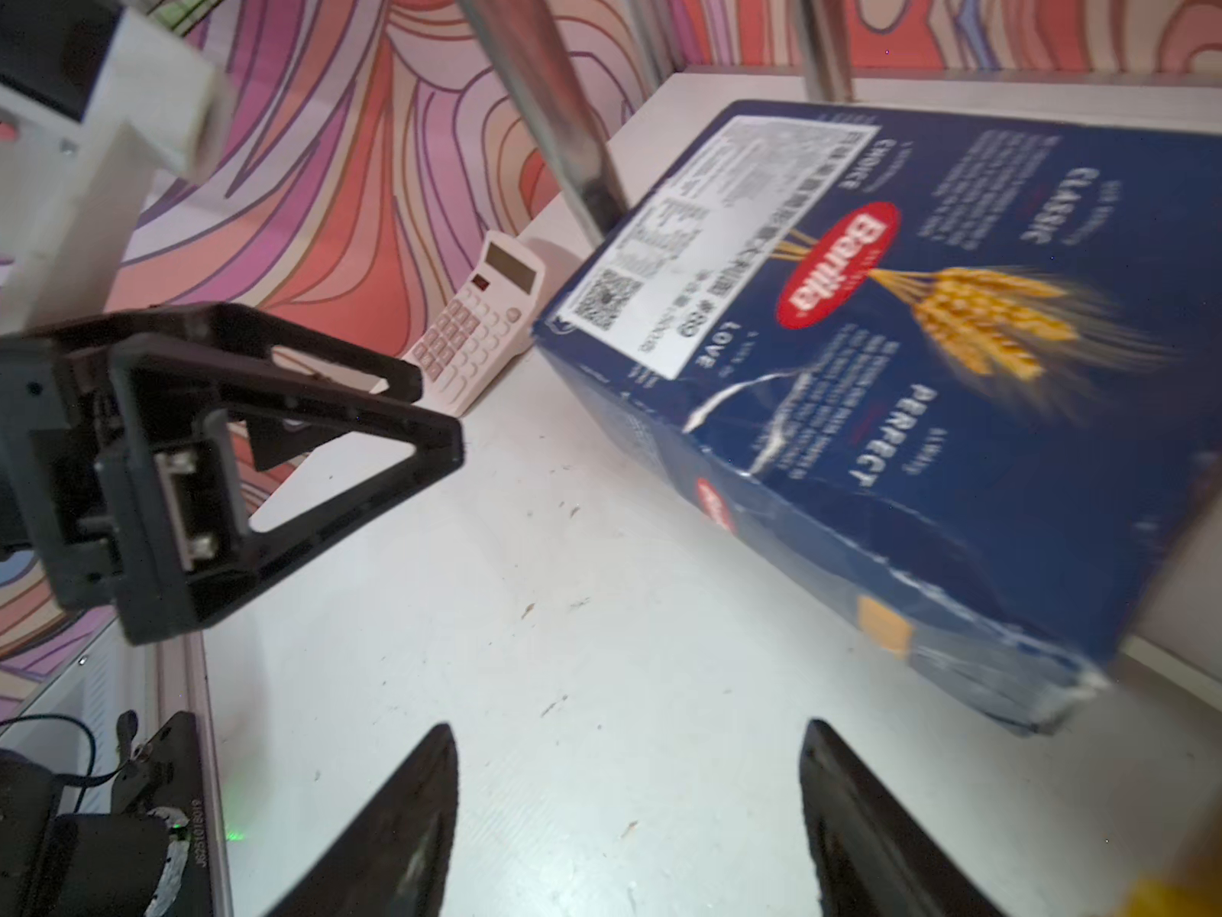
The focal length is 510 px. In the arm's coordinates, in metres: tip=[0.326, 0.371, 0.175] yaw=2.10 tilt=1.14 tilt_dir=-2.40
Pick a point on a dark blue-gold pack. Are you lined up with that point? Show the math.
Dark blue-gold pack: at (942, 341)
Going straight down, the gripper lands at: (773, 807)
Error right in the picture: about 0.084 m
Error up in the picture: about 0.086 m
Picture right, in the arm's axes = (cos(yaw), sin(yaw)) = (cos(2.10), sin(2.10)) = (-0.505, 0.863)
Picture up, in the arm's axes = (-sin(yaw), cos(yaw)) = (-0.863, -0.505)
Move = error right * picture right + error up * picture up = 0.084 * (-0.505, 0.863) + 0.086 * (-0.863, -0.505) = (-0.117, 0.029) m
New position = tip + move = (0.326, 0.371) + (-0.117, 0.029) = (0.209, 0.400) m
Distance to move = sqrt((-0.117)^2 + 0.029^2) = 0.121 m
Lined up (within 0.02 m)? 0.121 >= 0.02, so no
